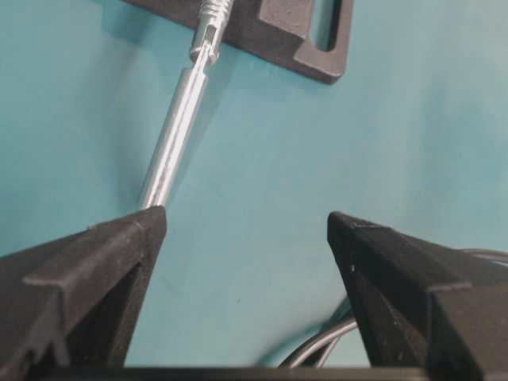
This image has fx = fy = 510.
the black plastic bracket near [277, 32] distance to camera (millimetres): 252
